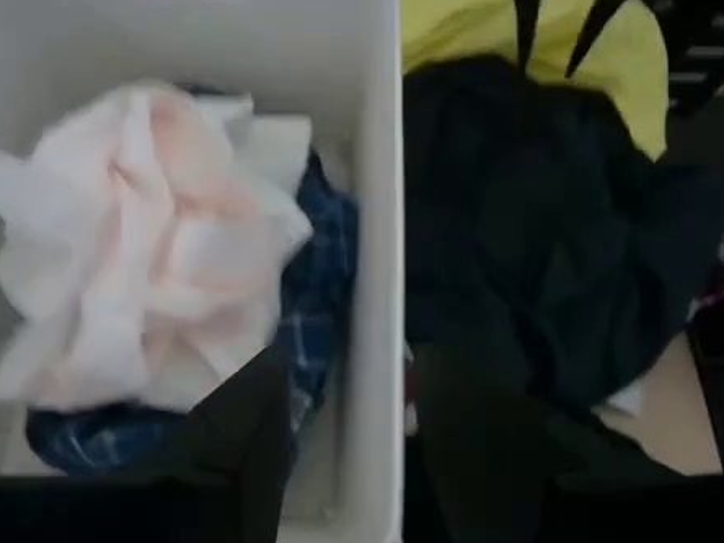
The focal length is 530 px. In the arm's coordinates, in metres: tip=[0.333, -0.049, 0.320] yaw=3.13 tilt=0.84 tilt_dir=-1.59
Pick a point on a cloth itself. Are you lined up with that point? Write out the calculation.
Cloth itself: pixel (247, 455)
Spot straight below the gripper: (322, 509)
Error right in the image ≈ -0.017 m
Error up in the image ≈ -0.023 m, ignoring height (the point only appears above the landing spot because of the viewpoint)
Image right, in the arm's axes = (cos(yaw), sin(yaw)) = (cos(3.13), sin(3.13)) = (-1.000, 0.012)
Image up, in the arm's axes = (-sin(yaw), cos(yaw)) = (-0.012, -1.000)
Move = error right × image right + error up × image up = -0.017 × (-1.000, 0.012) + (-0.023) × (-0.012, -1.000) = (0.017, 0.023) m
Goal = tip + move = (0.333, -0.049) + (0.017, 0.023) = (0.350, -0.026) m
Length of the move = √(0.017² + 0.023²) = 0.029 m
Lined up (within 0.02 m)? 0.029 ≥ 0.02, so no
